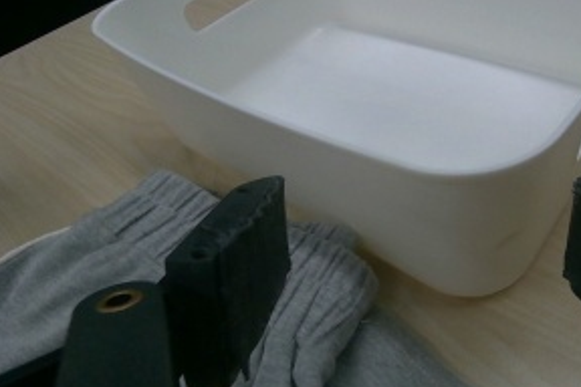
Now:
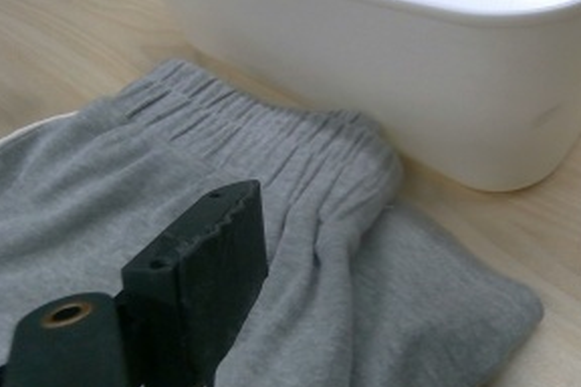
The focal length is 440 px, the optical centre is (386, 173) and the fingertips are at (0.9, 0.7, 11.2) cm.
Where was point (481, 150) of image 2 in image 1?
[449, 265]
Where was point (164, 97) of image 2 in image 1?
[151, 212]
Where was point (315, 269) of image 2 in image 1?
out of view
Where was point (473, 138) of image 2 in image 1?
[441, 256]
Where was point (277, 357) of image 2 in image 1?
out of view
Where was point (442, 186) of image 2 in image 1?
[418, 289]
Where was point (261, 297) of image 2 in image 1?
out of view
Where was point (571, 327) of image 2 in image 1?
out of view
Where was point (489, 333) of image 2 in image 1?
out of view
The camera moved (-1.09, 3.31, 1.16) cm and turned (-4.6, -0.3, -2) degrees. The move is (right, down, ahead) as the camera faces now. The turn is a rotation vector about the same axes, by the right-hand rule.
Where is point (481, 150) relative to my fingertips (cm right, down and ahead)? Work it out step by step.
In image 1: (449, 265)
Lens distortion: small
With the camera's turn undone = (449, 265) rotated by (4.6, 0.3, 2) degrees = (448, 231)
Disparity in y = 231 - 150 = 81 px
Pixels from centre = 231 - 173 = 58 px
Depth = (focal length * move down - pixels from centre * move ahead) / disparity = (440 * 3.31 - 58 * 1.16) / 81 = (1456.4 - 67.28) / 81 = 1389.12 / 81 = 17.1 cm
Right of the camera = (x - centre x) * depth / focal length = (481 - 386) * 17.1 / 440 = 3.7 cm
Down from the camera = (y - centre y) * depth / focal length = (150 - 173) * 17.1 / 440 = -0.9 cm
Offset = (right, down, depth) - fingertips = (3.7, -0.9, 17.1) - (0.9, 0.7, 11.2) = (2.8, -1.6, 5.9) cm
Between the fingers? no
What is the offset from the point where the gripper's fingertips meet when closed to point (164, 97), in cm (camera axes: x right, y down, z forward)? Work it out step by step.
In image 1: (151, 212)
Lens distortion: small
With the camera's turn undone = (151, 212) rotated by (4.6, 0.3, 2) degrees = (154, 168)
Disparity in y = 168 - 97 = 71 px
Pixels from centre = 168 - 173 = -5 px
Depth = (focal length * move down - pixels from centre * move ahead) / disparity = (440 * 3.31 - (-5) * 1.16) / 71 = (1456.4 - (-5.8)) / 71 = 1462.2 / 71 = 20.6 cm
Right of the camera = (x - centre x) * depth / focal length = (164 - 386) * 20.6 / 440 = -10.4 cm
Down from the camera = (y - centre y) * depth / focal length = (97 - 173) * 20.6 / 440 = -3.6 cm
Offset = (right, down, depth) - fingertips = (-10.4, -3.6, 20.6) - (0.9, 0.7, 11.2) = (-11.3, -4.3, 9.4) cm
Between the fingers? no
